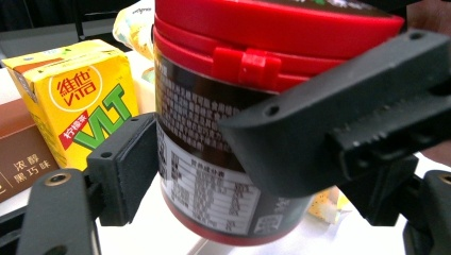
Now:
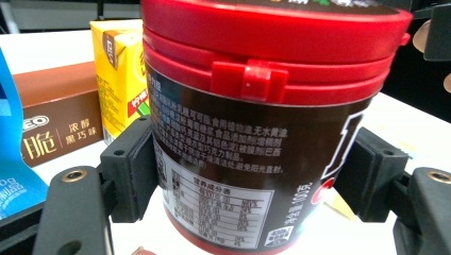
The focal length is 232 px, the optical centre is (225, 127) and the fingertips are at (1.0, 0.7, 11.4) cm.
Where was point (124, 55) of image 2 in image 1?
[36, 90]
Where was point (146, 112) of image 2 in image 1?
[86, 140]
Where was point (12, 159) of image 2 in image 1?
out of view
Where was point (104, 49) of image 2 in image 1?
[22, 86]
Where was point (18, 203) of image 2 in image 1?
out of view
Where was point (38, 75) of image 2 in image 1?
out of view
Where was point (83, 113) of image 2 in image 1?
[29, 149]
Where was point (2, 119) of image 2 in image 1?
out of view
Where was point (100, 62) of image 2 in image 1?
[26, 98]
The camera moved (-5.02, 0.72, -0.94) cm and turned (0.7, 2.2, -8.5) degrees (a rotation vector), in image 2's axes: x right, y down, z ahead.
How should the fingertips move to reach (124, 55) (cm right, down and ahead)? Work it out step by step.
Match in image 1: (36, 90)
Lens distortion: small
Corrected for the turn = (36, 90) rotated by (-0.7, -2.2, 8.5) degrees = (29, 63)
Disparity in x = 29 - 124 = -95 px
Pixels from centre = 29 - 225 = -196 px
Depth = (focal length * move right - pixels from centre * move ahead) / disparity = (232 * (-5.02) - (-196) * (-0.94)) / (-95) = (-1164.64 - 184.24) / (-95) = -1348.88 / (-95) = 14.2 cm
Right of the camera = (x - centre x) * depth / focal length = (124 - 225) * 14.2 / 232 = -6.2 cm
Down from the camera = (y - centre y) * depth / focal length = (55 - 127) * 14.2 / 232 = -4.4 cm
From the fingertips = (right, down, depth) - fingertips = (-6.2, -4.4, 14.2) - (1.0, 0.7, 11.4) = (-7.2, -5.1, 2.8) cm
Between the fingers? no
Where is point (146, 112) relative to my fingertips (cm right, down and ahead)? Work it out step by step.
Match in image 1: (86, 140)
Lens distortion: small
Corrected for the turn = (86, 140) rotated by (-0.7, -2.2, 8.5) degrees = (73, 121)
Disparity in x = 73 - 146 = -73 px
Pixels from centre = 73 - 225 = -152 px
Depth = (focal length * move right - pixels from centre * move ahead) / disparity = (232 * (-5.02) - (-152) * (-0.94)) / (-73) = (-1164.64 - 142.88) / (-73) = -1307.52 / (-73) = 17.9 cm
Right of the camera = (x - centre x) * depth / focal length = (146 - 225) * 17.9 / 232 = -6.1 cm
Down from the camera = (y - centre y) * depth / focal length = (112 - 127) * 17.9 / 232 = -1.2 cm
From the fingertips = (right, down, depth) - fingertips = (-6.1, -1.2, 17.9) - (1.0, 0.7, 11.4) = (-7.1, -1.9, 6.5) cm
Between the fingers? no
